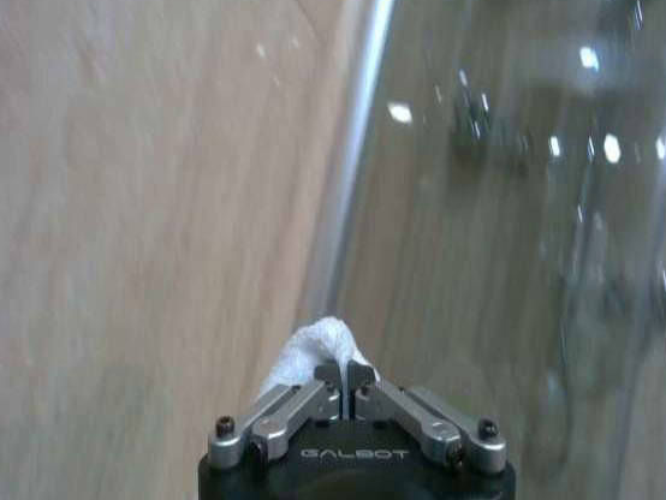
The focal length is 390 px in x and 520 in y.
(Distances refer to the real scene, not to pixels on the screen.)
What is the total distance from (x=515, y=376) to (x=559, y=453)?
74 mm

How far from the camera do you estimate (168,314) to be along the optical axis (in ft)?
1.200

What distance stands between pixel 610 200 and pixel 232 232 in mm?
433

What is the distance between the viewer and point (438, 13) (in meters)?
0.580

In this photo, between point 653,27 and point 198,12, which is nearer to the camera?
point 198,12

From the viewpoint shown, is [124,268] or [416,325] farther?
[416,325]

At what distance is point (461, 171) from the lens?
537mm

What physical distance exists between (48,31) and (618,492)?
59.5cm

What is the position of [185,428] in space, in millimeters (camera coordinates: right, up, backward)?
(-154, -140, -408)

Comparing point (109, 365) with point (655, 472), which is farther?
point (655, 472)

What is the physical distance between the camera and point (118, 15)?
279mm

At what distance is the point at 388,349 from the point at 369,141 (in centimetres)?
22.9

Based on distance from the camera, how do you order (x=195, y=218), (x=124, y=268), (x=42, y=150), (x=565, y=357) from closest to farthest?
(x=42, y=150), (x=124, y=268), (x=195, y=218), (x=565, y=357)

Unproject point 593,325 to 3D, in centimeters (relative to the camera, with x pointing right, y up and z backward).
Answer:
(29.5, -6.4, -45.3)

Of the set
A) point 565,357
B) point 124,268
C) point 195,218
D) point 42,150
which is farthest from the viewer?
point 565,357

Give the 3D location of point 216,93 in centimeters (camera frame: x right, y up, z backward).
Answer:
(-11.1, 11.3, -37.4)

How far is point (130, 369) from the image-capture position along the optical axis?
33.8cm

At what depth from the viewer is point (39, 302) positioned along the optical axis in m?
0.263

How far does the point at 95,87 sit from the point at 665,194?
56.2 centimetres

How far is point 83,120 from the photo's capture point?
27.0 cm

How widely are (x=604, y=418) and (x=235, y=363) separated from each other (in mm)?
414

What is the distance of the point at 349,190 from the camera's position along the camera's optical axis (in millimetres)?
580

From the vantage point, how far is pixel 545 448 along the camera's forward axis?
0.454m
